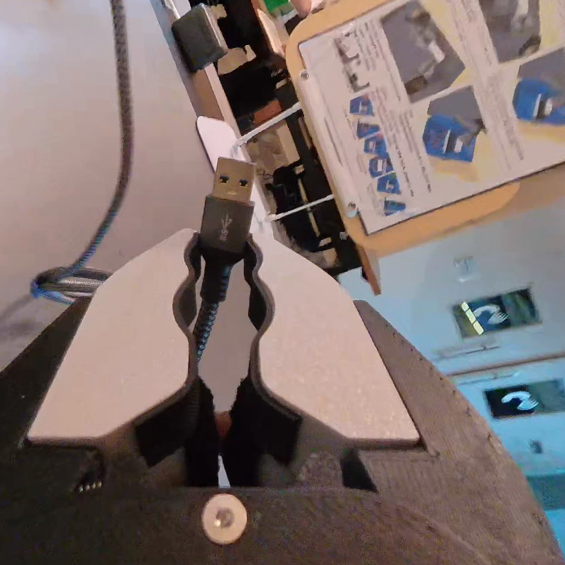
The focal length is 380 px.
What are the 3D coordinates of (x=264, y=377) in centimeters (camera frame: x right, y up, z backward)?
(-0.5, -1.8, -7.6)

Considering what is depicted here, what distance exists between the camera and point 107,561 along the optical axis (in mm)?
45

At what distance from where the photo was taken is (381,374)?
0.081 metres

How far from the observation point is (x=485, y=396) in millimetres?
5097

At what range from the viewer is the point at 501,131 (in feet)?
1.780

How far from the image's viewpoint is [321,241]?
2451mm

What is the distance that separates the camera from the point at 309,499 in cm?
5.6

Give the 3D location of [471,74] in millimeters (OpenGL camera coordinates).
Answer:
(242, 279, -528)

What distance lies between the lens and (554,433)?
5080 mm

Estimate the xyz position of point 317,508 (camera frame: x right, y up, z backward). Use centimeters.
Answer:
(0.4, -3.0, -5.5)

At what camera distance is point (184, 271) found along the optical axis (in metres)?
0.101

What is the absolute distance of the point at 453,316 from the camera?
4911 millimetres

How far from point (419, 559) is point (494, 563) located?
1.2cm
